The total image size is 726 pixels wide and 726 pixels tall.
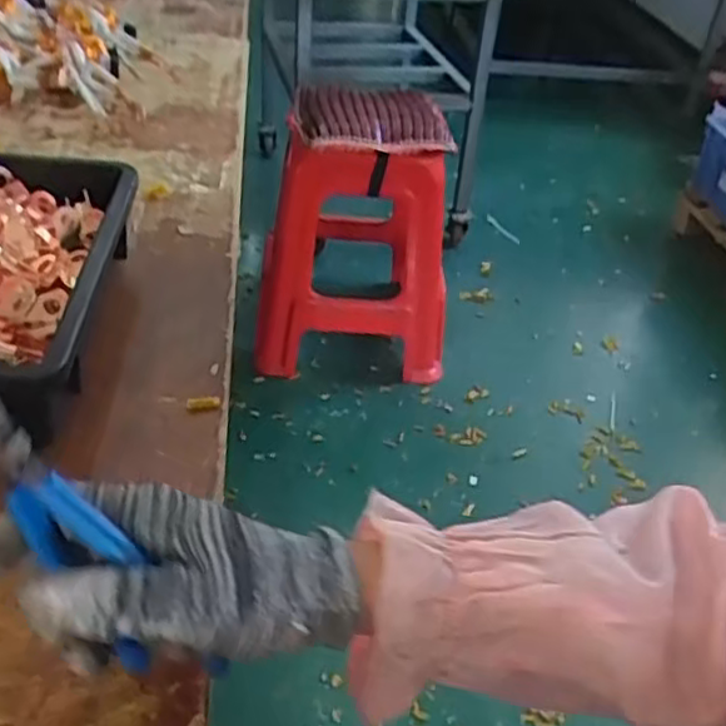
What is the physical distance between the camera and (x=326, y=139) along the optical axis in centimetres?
149.8

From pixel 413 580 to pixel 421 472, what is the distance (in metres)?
1.231

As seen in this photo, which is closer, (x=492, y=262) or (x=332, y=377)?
(x=332, y=377)

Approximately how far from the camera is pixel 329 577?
303 mm

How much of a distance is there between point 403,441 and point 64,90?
3.170ft

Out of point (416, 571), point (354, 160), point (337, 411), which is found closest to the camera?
point (416, 571)

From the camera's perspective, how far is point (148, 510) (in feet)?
0.952

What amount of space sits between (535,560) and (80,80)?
2.236 feet

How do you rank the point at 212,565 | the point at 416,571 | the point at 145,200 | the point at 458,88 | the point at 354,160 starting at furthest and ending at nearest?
the point at 458,88
the point at 354,160
the point at 145,200
the point at 416,571
the point at 212,565

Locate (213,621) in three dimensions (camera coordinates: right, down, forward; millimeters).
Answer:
(-51, 88, 273)

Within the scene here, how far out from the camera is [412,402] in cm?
169.8

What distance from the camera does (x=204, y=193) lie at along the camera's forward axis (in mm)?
690

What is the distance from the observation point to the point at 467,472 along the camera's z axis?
154.4 cm

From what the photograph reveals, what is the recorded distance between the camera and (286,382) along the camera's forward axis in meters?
1.704

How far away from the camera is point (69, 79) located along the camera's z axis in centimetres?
78.1

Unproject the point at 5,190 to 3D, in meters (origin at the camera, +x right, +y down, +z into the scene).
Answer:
(-0.252, -0.122, 0.571)

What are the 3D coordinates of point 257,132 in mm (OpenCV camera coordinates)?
(-361, -787, 2761)

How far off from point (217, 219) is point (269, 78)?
6.332ft

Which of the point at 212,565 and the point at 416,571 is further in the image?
the point at 416,571

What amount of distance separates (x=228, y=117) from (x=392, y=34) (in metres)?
2.082

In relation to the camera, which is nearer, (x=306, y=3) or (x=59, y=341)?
(x=59, y=341)

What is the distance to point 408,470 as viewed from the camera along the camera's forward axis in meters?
1.527

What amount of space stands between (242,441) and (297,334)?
273mm
